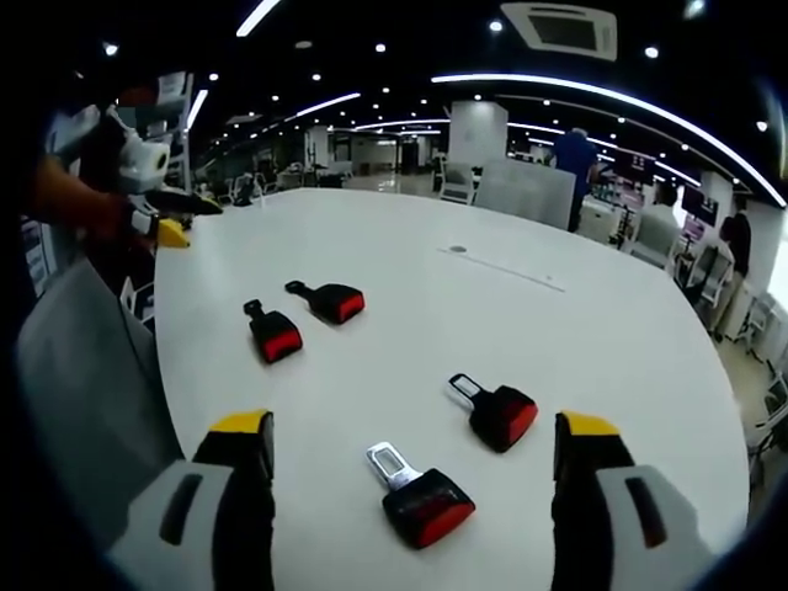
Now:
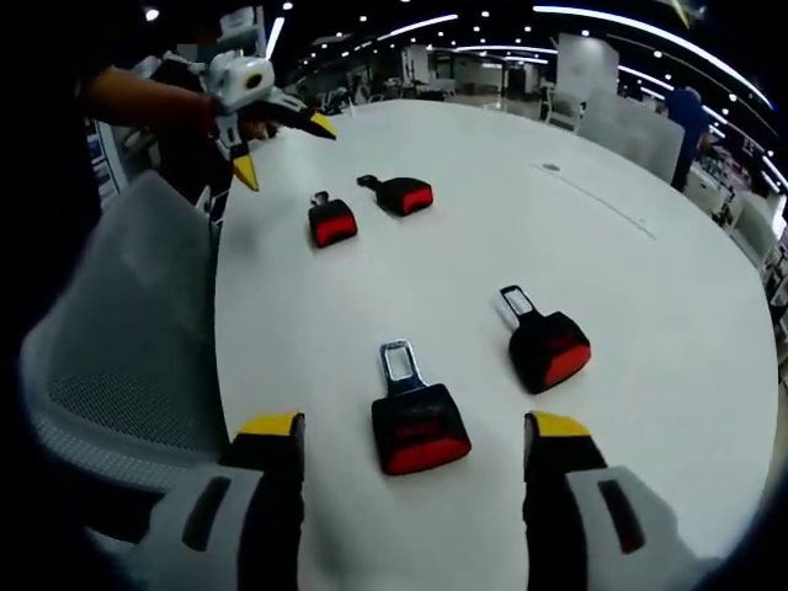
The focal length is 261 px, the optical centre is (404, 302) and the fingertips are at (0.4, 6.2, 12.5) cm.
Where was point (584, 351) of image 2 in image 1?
[531, 409]
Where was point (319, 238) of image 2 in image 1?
[268, 354]
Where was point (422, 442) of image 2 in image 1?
[438, 514]
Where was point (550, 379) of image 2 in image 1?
[512, 438]
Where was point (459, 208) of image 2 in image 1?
[387, 306]
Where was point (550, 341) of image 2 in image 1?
[504, 410]
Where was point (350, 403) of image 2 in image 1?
[360, 507]
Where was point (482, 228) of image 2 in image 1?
[413, 325]
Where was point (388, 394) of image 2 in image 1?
[390, 490]
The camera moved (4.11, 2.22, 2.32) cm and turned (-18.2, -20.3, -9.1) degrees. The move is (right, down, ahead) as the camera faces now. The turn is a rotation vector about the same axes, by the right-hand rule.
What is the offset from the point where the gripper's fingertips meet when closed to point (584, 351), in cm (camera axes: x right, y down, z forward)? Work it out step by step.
Same point in image 1: (531, 409)
Lens distortion: too large to triangulate
Depth ≈ 14.0 cm
Right of the camera ≈ 11.9 cm
Down from the camera ≈ 3.2 cm
Offset = (right, down, depth) − fingertips = (11.9, 3.2, 14.0) − (0.4, 6.2, 12.5) = (11.5, -3.0, 1.5) cm
Would the fingertips close on that exact spot? no
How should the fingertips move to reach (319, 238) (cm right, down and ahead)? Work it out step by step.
Same point in image 1: (268, 354)
Lens distortion: too large to triangulate
Depth ≈ 26.5 cm
Right of the camera ≈ -9.1 cm
Down from the camera ≈ -6.9 cm
Offset = (right, down, depth) − fingertips = (-9.1, -6.9, 26.5) − (0.4, 6.2, 12.5) = (-9.5, -13.1, 14.0) cm
Would the fingertips close on that exact spot? no
